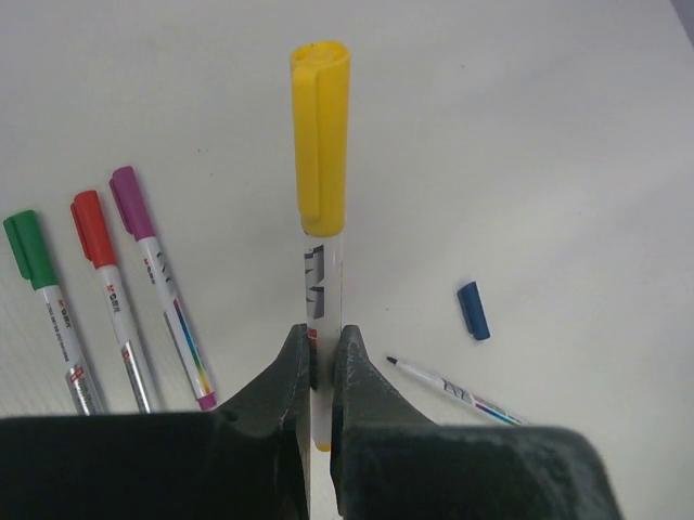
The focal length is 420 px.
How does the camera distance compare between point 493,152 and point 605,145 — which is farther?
point 605,145

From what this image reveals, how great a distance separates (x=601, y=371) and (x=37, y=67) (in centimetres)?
44.7

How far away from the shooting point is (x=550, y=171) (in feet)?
1.202

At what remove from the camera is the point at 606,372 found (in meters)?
0.351

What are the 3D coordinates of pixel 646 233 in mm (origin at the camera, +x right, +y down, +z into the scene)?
(284, -29, 402)

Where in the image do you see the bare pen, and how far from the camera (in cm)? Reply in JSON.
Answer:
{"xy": [455, 390], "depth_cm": 28.9}

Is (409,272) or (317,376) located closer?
(317,376)

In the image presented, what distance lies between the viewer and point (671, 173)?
43.3cm

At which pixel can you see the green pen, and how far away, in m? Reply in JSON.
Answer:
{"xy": [55, 310], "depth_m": 0.209}

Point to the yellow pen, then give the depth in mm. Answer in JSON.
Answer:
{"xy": [322, 282], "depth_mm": 108}

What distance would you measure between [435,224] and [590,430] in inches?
8.22

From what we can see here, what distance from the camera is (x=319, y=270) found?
10.6 cm

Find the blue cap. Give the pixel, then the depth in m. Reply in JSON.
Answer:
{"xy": [473, 310], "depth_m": 0.302}

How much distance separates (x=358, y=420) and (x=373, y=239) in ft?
0.722

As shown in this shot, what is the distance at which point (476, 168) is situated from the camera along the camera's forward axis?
0.336 metres

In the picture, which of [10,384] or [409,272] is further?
[409,272]

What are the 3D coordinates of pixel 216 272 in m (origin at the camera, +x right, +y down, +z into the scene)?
(-0.080, 0.005, 0.248)

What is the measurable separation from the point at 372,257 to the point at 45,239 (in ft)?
0.618

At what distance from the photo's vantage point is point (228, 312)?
0.811 ft

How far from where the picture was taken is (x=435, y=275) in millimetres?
305

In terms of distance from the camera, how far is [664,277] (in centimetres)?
40.0
